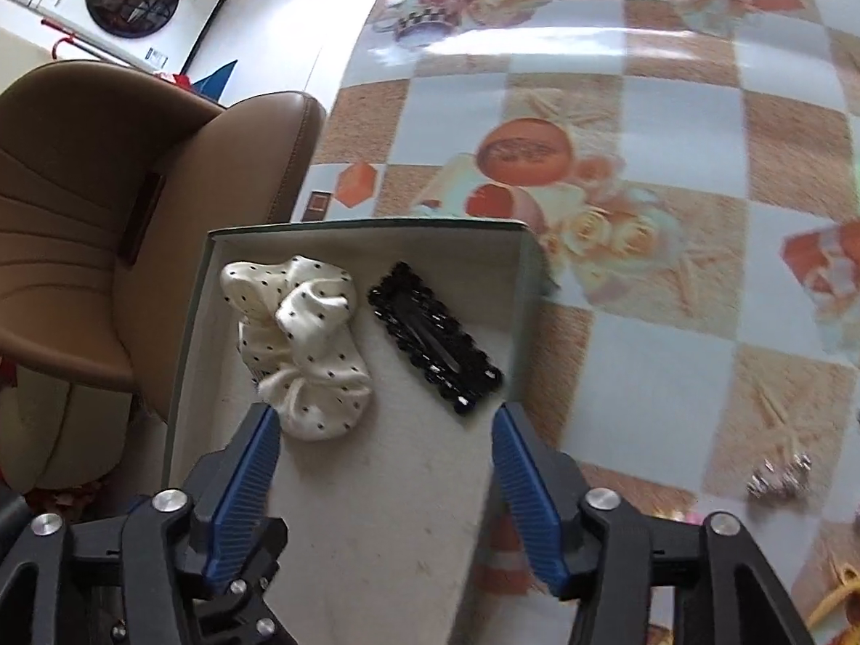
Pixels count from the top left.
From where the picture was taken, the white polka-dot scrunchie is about 8.4 inches away.
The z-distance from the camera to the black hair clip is 8.5 inches.
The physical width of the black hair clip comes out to 1.1 inches.
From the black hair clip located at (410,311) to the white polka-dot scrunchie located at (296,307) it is 2.2 inches.
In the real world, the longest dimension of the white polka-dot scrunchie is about 3.8 inches.
